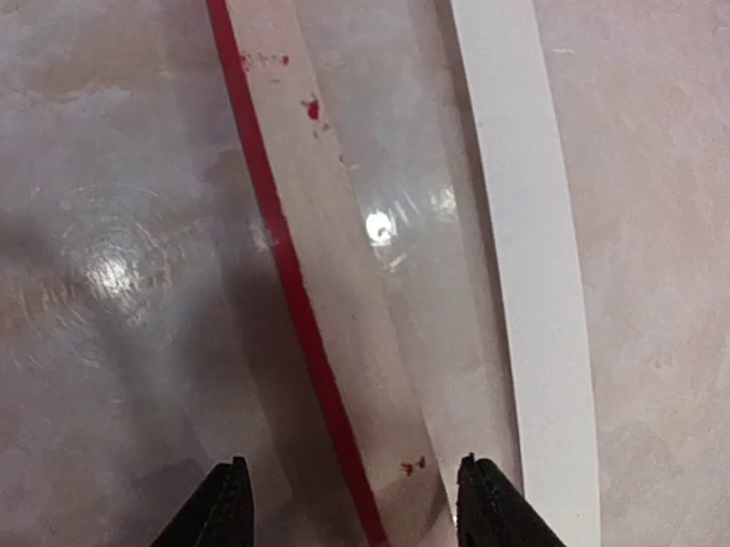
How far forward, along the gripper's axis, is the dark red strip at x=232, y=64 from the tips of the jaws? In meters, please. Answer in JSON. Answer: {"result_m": 0.064}
